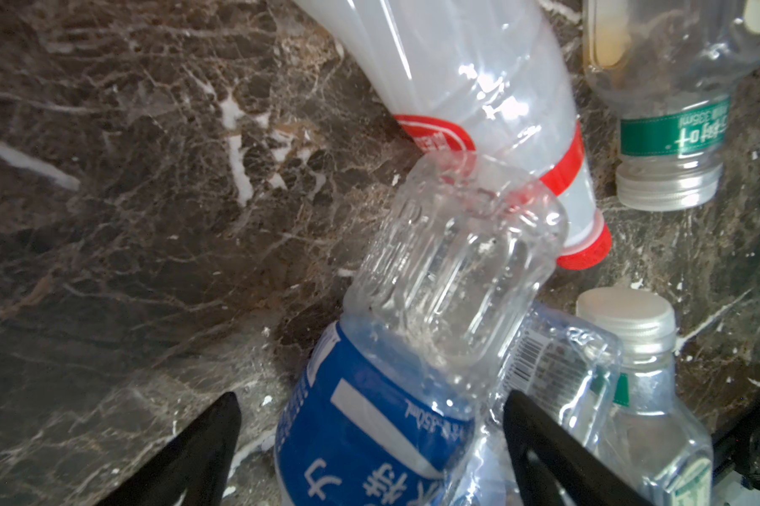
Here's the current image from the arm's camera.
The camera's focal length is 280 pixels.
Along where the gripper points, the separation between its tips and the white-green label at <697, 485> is 1.4 centimetres.
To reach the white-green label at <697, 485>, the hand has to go right.
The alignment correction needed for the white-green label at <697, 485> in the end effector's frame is 16.3 centimetres to the right and 7.7 centimetres down.
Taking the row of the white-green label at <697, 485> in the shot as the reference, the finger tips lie above it.
